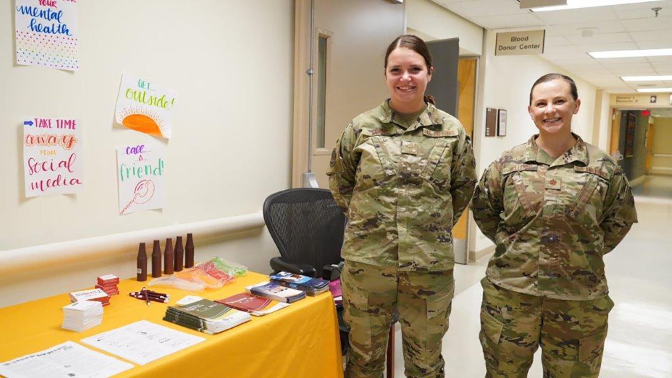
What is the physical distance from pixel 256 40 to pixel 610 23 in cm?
429

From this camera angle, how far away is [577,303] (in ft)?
5.88

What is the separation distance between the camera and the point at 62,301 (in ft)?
6.29

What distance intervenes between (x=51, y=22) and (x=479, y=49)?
184 inches

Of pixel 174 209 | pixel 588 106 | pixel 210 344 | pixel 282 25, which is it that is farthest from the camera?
pixel 588 106

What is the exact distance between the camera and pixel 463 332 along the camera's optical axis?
12.1 feet

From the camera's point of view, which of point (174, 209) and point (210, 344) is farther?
point (174, 209)

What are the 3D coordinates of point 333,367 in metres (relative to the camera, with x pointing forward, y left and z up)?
(2.02, 0.01, -0.71)

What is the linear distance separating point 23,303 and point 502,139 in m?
5.80

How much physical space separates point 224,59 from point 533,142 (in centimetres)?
159

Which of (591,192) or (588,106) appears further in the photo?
(588,106)

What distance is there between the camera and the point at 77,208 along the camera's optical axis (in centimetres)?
207

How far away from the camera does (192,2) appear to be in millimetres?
2449

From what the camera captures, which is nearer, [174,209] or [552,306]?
[552,306]

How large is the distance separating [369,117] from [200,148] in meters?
0.99

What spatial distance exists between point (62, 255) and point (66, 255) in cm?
2

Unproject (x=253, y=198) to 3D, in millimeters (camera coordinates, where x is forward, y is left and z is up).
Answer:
(2926, 476, -52)

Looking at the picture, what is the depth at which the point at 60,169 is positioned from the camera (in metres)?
2.00

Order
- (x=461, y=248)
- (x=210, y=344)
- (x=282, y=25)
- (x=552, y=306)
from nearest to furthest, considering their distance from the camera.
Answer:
(x=210, y=344), (x=552, y=306), (x=282, y=25), (x=461, y=248)

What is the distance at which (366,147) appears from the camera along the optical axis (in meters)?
1.95

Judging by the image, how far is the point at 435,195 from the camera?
74.9 inches

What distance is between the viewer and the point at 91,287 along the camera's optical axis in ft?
7.06

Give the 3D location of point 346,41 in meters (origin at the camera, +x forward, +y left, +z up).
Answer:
(3.39, -0.07, 0.99)
